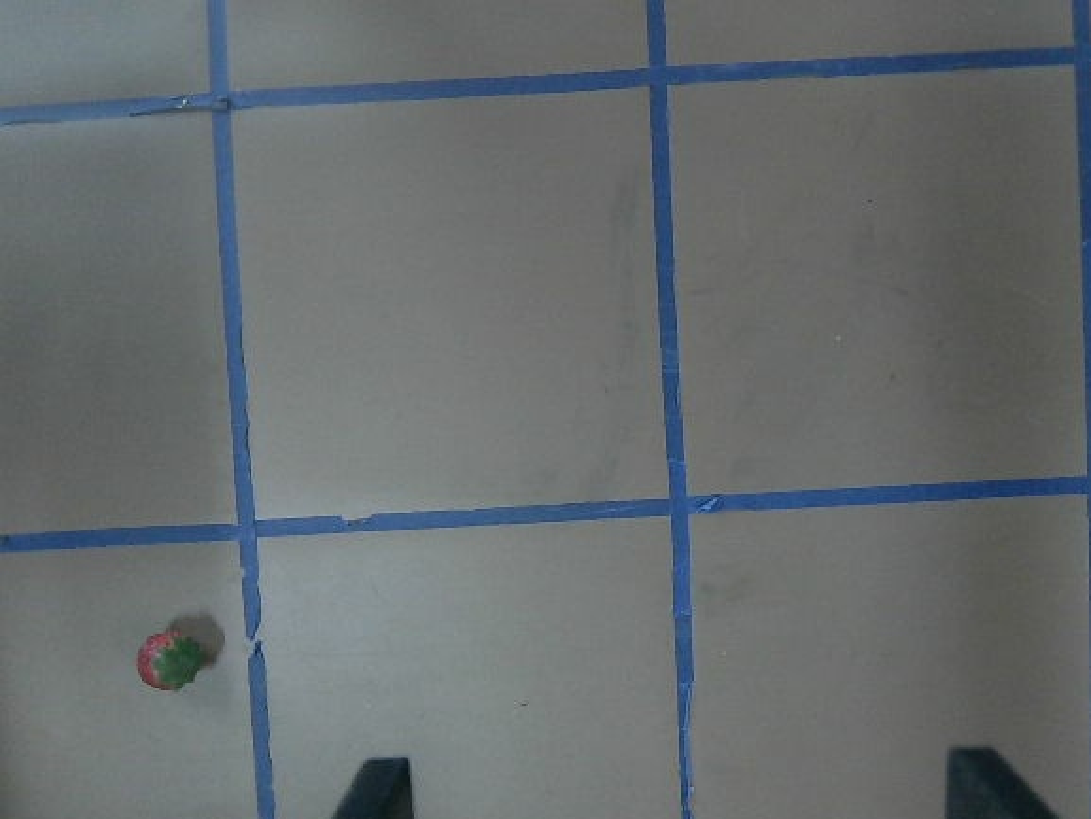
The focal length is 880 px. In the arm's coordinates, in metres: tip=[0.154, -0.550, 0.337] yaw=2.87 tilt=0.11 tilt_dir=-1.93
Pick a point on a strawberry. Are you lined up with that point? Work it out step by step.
Strawberry: at (171, 657)
Going straight down, the gripper lands at: (631, 565)
Gap right in the image ≈ -0.248 m
Gap up in the image ≈ -0.041 m
Image right, in the arm's axes = (cos(yaw), sin(yaw)) = (cos(2.87), sin(2.87)) = (-0.963, 0.268)
Image up, in the arm's axes = (-sin(yaw), cos(yaw)) = (-0.268, -0.963)
Move = gap right · image right + gap up · image up = -0.248 · (-0.963, 0.268) + (-0.041) · (-0.268, -0.963) = (0.250, -0.027) m
Goal = tip + move = (0.154, -0.550) + (0.250, -0.027) = (0.404, -0.577) m
Length of the move = √(0.250² + (-0.027)²) = 0.251 m
Lined up (within 0.02 m)? 0.251 ≥ 0.02, so no
